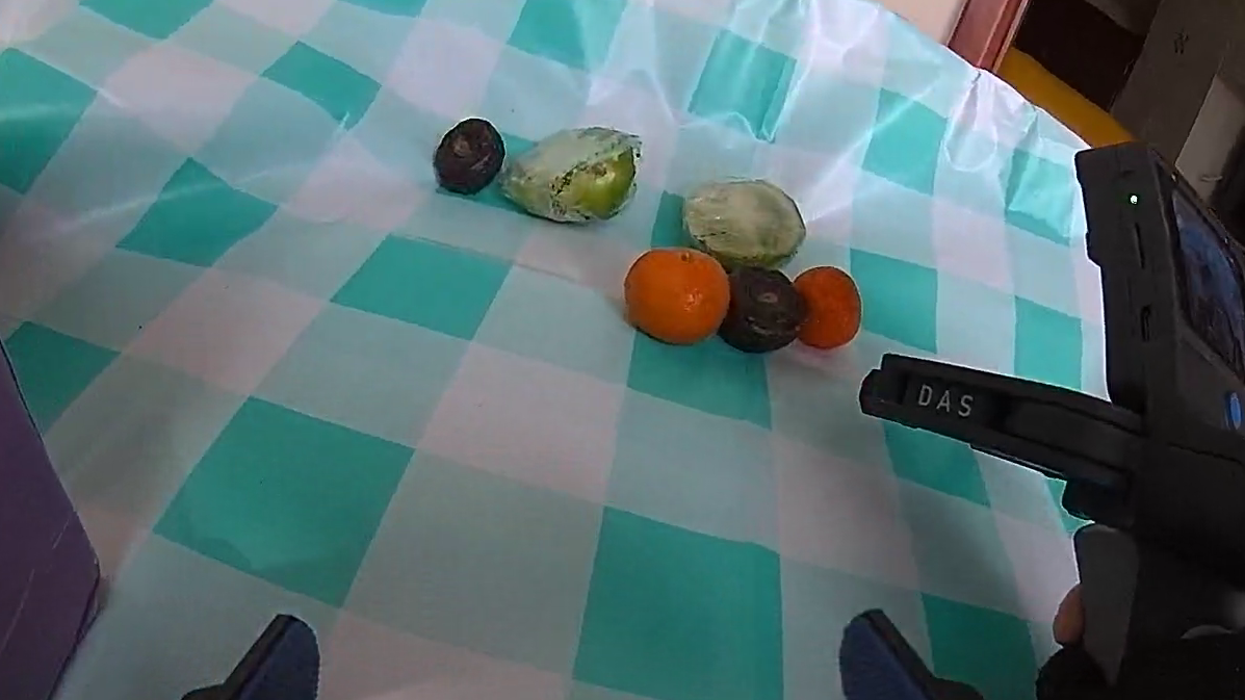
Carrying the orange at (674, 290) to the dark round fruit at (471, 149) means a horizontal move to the left in the frame.
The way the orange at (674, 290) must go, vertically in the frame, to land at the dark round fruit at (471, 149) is up.
